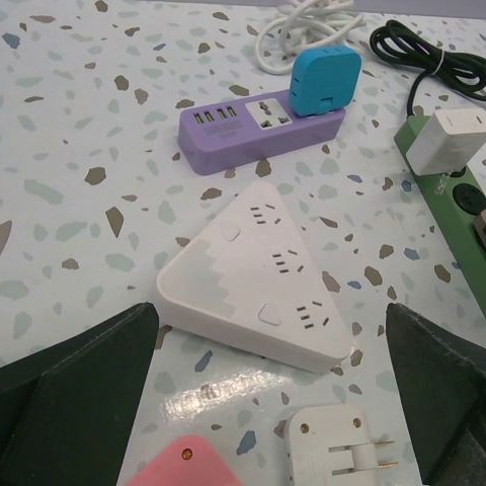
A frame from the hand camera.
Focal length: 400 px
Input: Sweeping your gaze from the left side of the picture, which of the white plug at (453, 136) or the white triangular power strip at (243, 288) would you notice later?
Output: the white plug
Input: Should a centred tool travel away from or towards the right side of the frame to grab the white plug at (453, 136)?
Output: towards
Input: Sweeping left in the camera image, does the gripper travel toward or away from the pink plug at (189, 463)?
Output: toward
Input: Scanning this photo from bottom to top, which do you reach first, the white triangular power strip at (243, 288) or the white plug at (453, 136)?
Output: the white triangular power strip
